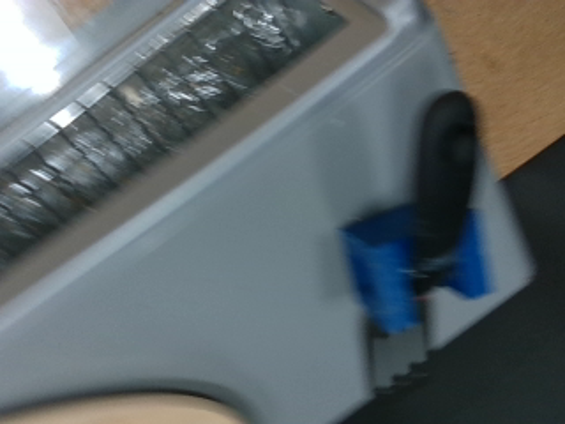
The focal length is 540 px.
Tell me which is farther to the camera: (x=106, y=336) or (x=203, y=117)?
(x=203, y=117)

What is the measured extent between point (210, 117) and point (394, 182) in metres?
0.18

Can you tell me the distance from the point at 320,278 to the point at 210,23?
0.19 meters

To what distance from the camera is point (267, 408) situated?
0.30m

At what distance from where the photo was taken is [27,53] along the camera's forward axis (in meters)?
0.35

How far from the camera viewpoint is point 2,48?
34.3 centimetres

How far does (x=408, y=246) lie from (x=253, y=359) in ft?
0.35

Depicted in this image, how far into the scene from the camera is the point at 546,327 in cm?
46.5

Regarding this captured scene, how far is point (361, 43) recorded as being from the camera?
0.754 feet

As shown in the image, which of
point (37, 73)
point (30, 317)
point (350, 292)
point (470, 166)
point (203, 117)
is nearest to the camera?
point (470, 166)

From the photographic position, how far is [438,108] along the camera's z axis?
174 millimetres

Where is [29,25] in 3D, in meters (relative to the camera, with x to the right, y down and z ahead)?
(-0.165, -0.116, 0.343)

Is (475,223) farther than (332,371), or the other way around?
(332,371)

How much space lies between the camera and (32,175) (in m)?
0.37

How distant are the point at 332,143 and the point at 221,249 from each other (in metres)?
0.07

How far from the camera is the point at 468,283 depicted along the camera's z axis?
0.766 ft

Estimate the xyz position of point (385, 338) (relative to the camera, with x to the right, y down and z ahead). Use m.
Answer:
(0.053, 0.071, 0.301)

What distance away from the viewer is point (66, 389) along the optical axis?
0.24 meters

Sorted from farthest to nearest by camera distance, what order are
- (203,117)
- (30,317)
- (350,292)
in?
1. (203,117)
2. (350,292)
3. (30,317)

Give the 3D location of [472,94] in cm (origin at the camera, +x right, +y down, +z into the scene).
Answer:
(18.4, -11.7, 55.2)

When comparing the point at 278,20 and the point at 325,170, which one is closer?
the point at 325,170

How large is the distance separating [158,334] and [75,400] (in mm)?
46

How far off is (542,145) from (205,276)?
50.1cm
